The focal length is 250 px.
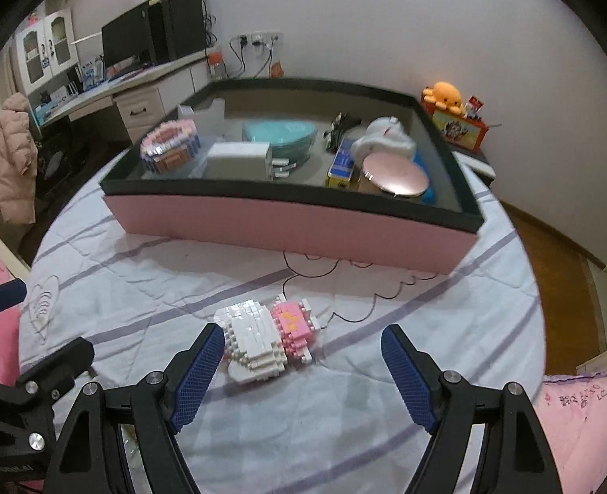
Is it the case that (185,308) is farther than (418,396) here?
Yes

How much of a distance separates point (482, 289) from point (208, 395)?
0.20m

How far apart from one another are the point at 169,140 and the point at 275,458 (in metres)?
0.23

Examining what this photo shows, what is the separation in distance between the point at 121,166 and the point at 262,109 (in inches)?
8.33

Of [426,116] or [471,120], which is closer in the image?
[426,116]

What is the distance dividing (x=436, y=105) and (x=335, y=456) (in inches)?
47.00

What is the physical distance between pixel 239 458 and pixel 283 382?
5.2 centimetres

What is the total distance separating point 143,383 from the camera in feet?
0.20

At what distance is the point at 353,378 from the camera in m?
0.12

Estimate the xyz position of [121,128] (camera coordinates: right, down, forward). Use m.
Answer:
(-1.592, -1.090, 1.559)

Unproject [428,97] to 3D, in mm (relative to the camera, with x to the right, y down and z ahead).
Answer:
(558, -685, 861)

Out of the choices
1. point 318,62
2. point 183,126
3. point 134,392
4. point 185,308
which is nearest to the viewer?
point 134,392

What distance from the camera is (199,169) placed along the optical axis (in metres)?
0.18

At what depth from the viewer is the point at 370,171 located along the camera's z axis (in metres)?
0.14

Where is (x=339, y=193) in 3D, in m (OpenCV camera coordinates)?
(0.019, -0.029, 0.128)

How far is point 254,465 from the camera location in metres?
0.09

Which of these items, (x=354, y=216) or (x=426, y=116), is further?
(x=426, y=116)

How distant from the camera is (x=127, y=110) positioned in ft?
2.66

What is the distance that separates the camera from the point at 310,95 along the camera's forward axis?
0.934ft

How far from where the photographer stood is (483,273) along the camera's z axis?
0.16 metres

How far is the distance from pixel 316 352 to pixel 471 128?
1229 millimetres

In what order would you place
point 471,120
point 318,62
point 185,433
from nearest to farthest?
point 185,433
point 471,120
point 318,62

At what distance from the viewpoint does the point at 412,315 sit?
144 mm
